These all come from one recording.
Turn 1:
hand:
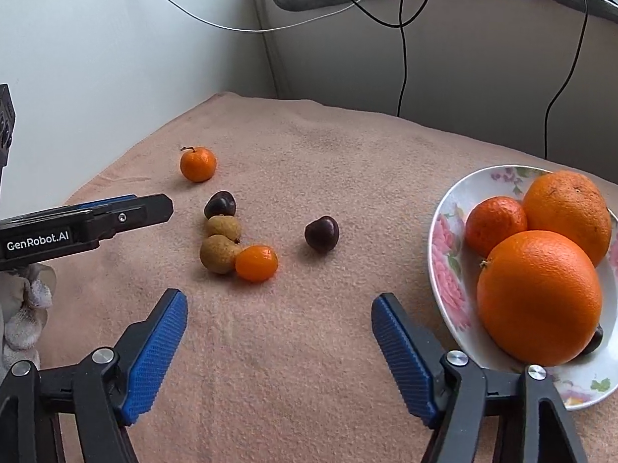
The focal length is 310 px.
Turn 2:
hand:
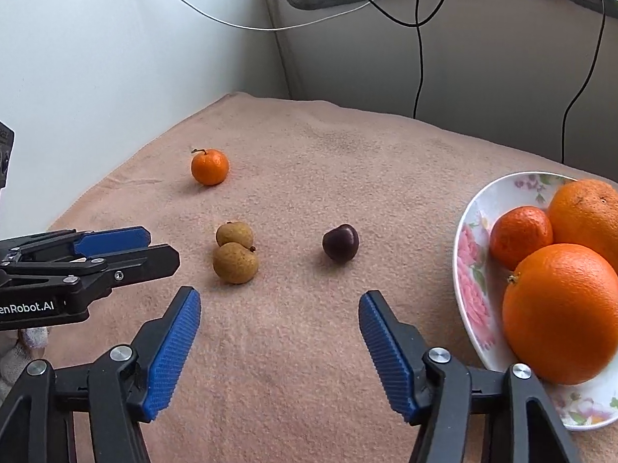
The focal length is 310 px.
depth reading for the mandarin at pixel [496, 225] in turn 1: 13.6 cm
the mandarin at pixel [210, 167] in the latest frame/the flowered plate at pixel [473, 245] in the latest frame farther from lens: the mandarin
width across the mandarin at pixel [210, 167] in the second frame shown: 3.8 cm
